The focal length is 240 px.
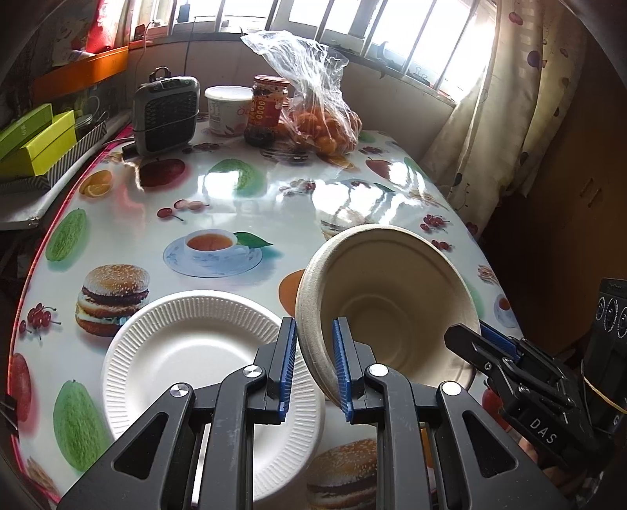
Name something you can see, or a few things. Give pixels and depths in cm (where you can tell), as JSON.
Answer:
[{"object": "clear bag", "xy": [325, 125]}, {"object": "white ribbed plate", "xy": [204, 376], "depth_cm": 16.4}, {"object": "desk", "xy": [220, 195], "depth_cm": 30.0}]

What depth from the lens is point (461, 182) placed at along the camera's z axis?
1.777 feet

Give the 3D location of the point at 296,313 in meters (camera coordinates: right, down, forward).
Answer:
(-0.007, 0.025, 0.116)

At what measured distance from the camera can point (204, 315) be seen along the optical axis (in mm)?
182

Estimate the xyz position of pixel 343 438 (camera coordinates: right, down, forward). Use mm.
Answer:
(27, 149, 165)

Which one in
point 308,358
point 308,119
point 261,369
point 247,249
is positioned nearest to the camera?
point 261,369

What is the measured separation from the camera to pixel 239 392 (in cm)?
6.7

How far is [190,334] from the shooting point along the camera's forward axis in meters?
0.176

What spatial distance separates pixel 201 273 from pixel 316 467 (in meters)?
0.210

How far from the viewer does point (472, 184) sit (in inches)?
20.86

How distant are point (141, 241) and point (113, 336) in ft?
0.377

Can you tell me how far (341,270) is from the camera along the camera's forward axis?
157 millimetres

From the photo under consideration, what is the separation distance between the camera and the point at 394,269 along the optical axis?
173 millimetres

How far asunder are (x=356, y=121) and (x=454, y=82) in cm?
51.6

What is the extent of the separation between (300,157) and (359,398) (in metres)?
0.430

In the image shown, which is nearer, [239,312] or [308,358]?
[308,358]

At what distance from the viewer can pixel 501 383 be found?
0.089 metres

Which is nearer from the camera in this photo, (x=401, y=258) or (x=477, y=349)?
(x=477, y=349)
